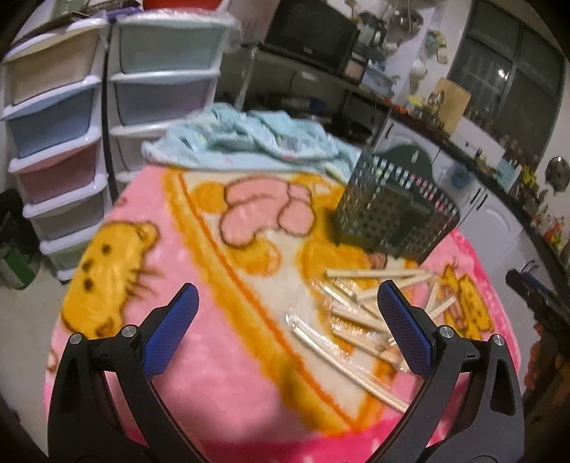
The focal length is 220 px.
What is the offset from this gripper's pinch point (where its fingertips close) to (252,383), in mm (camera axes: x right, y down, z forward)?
(-26, 92, 14)

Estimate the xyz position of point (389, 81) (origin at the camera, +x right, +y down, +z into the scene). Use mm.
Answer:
(686, -952, 1082)

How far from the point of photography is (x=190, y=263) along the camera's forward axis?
212 mm

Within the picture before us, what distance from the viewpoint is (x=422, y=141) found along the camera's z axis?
1183mm

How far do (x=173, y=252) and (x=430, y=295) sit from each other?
0.355 metres

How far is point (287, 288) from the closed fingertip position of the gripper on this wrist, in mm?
100

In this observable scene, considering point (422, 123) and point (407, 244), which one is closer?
point (407, 244)

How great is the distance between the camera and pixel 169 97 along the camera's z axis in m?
0.489

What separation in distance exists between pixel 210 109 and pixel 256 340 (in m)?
0.552

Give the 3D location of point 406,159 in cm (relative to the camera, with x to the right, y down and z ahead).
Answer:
(18.2, -10.0, 28.3)

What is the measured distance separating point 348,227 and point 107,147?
69.3 centimetres

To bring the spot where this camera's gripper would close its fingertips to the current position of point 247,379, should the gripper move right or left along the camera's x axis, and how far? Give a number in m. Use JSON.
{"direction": "left", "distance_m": 0.030}

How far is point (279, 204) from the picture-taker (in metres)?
0.327

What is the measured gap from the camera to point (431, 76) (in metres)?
1.283

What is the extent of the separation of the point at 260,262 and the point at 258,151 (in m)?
0.261

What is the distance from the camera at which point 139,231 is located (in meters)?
0.215

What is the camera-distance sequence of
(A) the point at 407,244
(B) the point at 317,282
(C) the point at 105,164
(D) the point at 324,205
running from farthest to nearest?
(C) the point at 105,164 → (D) the point at 324,205 → (A) the point at 407,244 → (B) the point at 317,282

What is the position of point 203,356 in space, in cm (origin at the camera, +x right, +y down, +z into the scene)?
(-6.7, 10.7, 14.9)

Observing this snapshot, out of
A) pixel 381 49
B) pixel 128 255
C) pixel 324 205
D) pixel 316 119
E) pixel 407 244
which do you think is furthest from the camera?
pixel 381 49

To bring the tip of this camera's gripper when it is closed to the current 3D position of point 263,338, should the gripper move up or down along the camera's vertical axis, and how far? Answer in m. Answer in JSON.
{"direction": "down", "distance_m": 0.065}

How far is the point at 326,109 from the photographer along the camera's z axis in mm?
1406

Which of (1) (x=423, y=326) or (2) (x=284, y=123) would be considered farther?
(2) (x=284, y=123)

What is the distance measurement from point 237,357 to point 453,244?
1.785 feet

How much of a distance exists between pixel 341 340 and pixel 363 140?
4.612 feet

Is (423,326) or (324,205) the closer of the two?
(423,326)

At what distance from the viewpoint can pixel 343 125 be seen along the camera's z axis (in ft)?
4.263

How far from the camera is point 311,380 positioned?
15.8 centimetres
